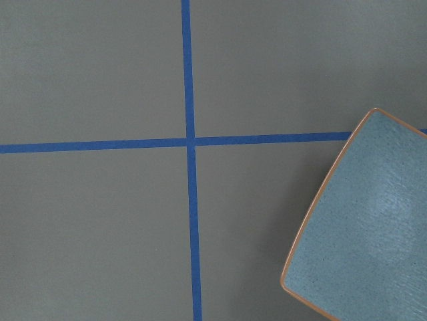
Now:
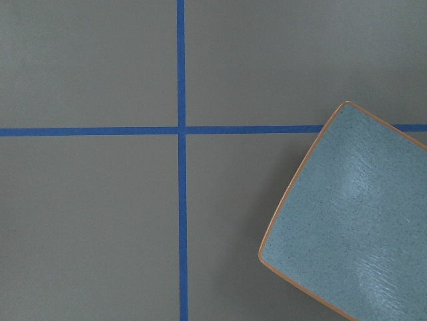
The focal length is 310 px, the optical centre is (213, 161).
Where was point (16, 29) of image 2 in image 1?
[5, 35]
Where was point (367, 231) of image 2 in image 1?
[397, 249]
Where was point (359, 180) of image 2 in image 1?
[387, 193]
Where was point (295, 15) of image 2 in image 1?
[311, 10]
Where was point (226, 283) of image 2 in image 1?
[243, 305]
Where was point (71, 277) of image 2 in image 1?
[77, 303]
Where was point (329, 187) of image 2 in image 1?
[355, 202]
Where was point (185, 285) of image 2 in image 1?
[199, 308]
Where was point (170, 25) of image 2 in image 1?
[174, 26]
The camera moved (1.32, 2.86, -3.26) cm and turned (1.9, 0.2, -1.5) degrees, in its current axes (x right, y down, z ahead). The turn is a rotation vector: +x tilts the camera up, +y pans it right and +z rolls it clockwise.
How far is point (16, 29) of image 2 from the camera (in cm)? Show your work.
Match in image 1: (5, 35)
Lens distortion: small
With the camera's turn undone = (5, 35) rotated by (-1.9, -0.2, 1.5) degrees = (9, 41)
Disparity in y = 41 - 29 = 12 px
Pixels from centre = 41 - 161 = -120 px
Depth = (focal length * move down - pixels from centre * move ahead) / disparity = (310 * 2.86 - (-120) * (-3.26)) / 12 = (886.6 - 391.2) / 12 = 495.4 / 12 = 41.3 cm
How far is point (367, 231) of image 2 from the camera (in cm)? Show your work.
Match in image 1: (397, 249)
Lens distortion: small
With the camera's turn undone = (397, 249) rotated by (-1.9, -0.2, 1.5) degrees = (395, 265)
Disparity in y = 265 - 231 = 34 px
Pixels from centre = 265 - 161 = 104 px
Depth = (focal length * move down - pixels from centre * move ahead) / disparity = (310 * 2.86 - 104 * (-3.26)) / 34 = (886.6 - (-339.04)) / 34 = 1225.64 / 34 = 36.0 cm
